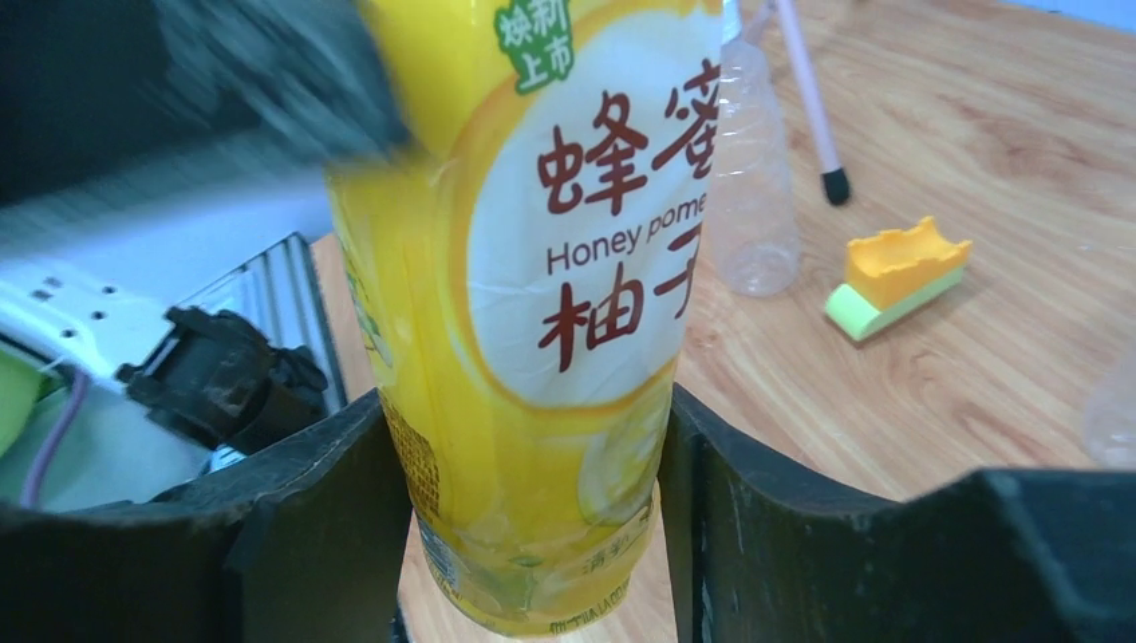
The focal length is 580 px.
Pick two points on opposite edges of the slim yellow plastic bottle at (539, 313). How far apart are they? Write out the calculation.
Actual size ≈ 5.0 cm
Endpoints: (357, 302), (685, 322)
Size in pixels = √((685 - 357)² + (322 - 302)²) = 329 px
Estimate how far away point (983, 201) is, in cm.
41.2
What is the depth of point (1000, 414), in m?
0.325
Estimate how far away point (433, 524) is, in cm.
10.9
